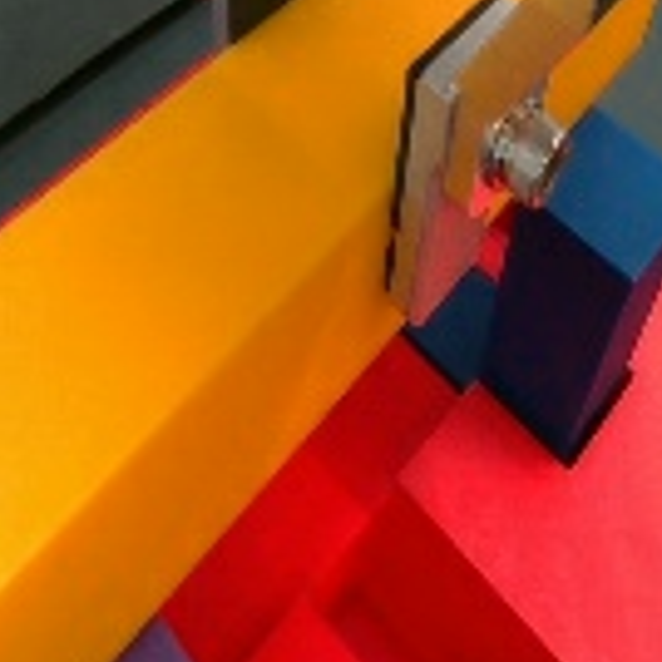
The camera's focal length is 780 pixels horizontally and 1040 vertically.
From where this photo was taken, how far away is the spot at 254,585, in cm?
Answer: 20.1 centimeters
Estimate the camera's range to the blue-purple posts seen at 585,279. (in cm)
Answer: 17.6 centimeters
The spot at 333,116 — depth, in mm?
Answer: 129 millimeters
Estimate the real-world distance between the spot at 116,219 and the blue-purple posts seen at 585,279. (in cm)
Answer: 10.8 centimeters
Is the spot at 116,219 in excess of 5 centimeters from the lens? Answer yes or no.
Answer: yes
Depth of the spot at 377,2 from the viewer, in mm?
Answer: 145 millimeters
